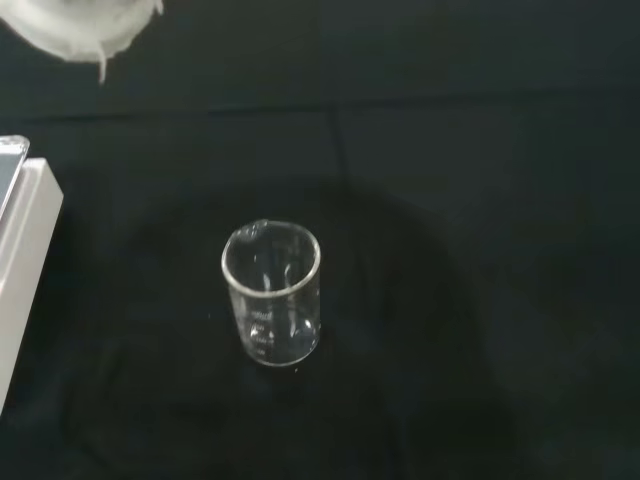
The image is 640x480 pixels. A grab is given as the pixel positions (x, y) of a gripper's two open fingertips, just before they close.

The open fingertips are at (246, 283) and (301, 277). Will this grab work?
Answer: No

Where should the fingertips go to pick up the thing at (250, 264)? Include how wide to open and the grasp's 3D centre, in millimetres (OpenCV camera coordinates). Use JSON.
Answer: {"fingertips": [[211, 287], [335, 274]], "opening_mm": 89, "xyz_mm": [-35, 29, 437]}

